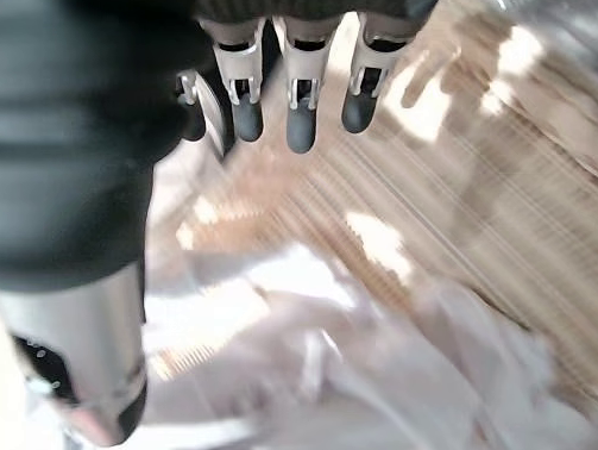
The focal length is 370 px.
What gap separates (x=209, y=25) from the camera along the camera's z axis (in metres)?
0.115

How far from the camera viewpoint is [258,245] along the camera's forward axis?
1.198ft

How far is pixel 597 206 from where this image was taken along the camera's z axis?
0.228 meters

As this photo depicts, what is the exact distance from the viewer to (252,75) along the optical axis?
161 millimetres

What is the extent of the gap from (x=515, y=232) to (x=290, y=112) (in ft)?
0.568

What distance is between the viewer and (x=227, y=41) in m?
0.136

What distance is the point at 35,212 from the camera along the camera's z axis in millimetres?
58

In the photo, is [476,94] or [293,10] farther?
[476,94]

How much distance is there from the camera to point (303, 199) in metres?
0.333

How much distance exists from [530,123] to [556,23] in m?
0.055

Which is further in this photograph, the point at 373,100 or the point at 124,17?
the point at 373,100

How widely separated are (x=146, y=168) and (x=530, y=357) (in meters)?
0.284

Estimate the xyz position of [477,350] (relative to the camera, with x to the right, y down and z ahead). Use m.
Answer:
(0.123, 0.088, 0.280)

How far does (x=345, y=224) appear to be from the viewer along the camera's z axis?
1.042 feet

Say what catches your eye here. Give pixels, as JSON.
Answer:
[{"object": "cloth", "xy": [307, 379]}]

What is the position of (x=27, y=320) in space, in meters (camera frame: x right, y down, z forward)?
(-0.055, 0.020, 0.070)

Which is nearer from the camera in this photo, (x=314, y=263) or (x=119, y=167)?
(x=119, y=167)

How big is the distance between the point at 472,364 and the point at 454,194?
0.122m
